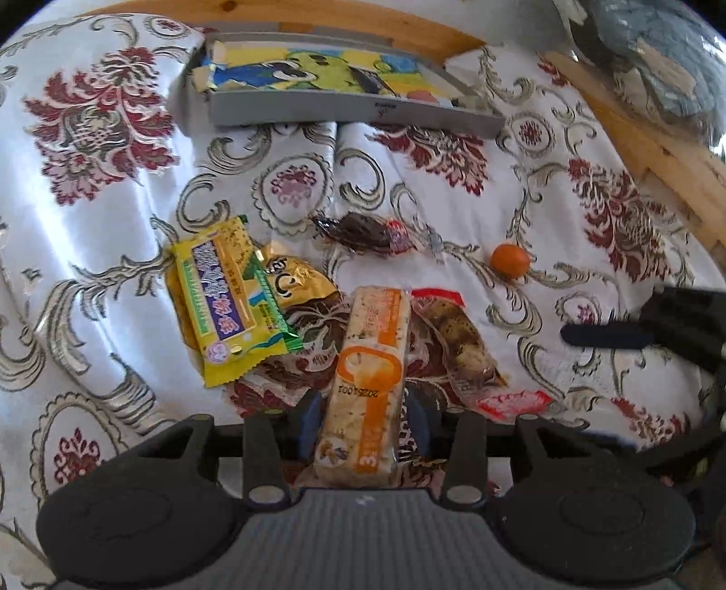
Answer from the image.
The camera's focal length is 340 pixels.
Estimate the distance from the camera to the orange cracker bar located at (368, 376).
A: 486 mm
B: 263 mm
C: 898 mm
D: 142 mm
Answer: D
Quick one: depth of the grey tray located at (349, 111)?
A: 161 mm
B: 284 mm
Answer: B
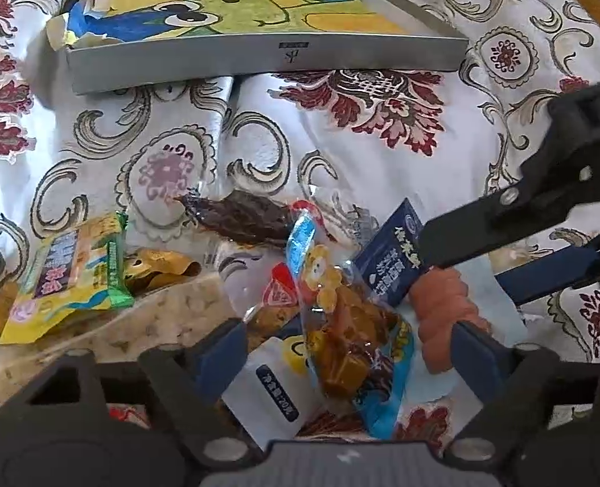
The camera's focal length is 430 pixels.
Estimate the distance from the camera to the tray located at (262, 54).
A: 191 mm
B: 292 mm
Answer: B
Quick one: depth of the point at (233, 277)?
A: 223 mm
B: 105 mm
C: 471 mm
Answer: A
